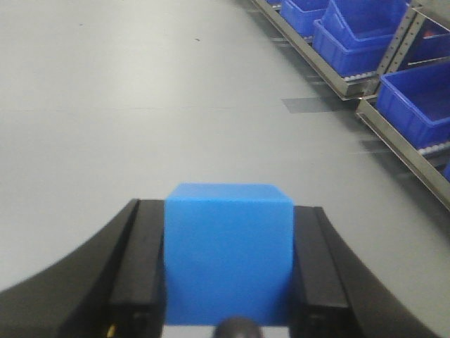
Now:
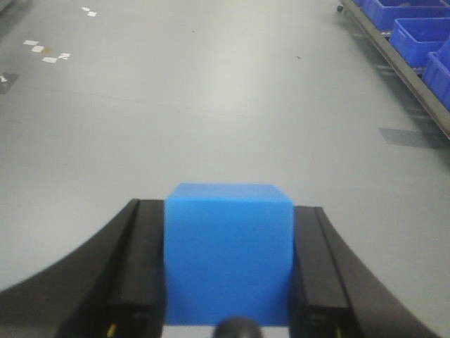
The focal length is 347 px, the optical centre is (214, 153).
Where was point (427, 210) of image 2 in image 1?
[333, 169]
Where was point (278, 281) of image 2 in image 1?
moved
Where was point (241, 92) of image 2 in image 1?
[144, 83]
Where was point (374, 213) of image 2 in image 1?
[286, 181]
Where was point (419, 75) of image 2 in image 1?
[309, 44]
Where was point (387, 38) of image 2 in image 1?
[277, 11]
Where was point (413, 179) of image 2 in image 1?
[317, 143]
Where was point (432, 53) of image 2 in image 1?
[317, 21]
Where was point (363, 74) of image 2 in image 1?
[262, 49]
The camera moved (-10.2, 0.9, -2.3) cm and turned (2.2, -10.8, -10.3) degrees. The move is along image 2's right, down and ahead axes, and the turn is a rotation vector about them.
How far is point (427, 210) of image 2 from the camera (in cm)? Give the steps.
Match in image 1: (333, 169)
Lens distortion: small
With the camera's turn undone = (333, 169) rotated by (-2.2, 10.8, 10.3) degrees = (406, 214)
Parallax in x = 406 - 427 = -21 px
Pixels from centre = 406 - 214 = 192 px
Depth = (focal length * move right - pixels from centre * move ahead) / parallax = (347 * (-10.2) - 192 * (-2.3)) / (-21) = (-3539.4 - (-441.6)) / (-21) = -3097.8 / (-21) = 147.5 cm
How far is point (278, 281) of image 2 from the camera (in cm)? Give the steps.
Match in image 1: it moved, so can't triangulate
Depth ~ 9.9 cm
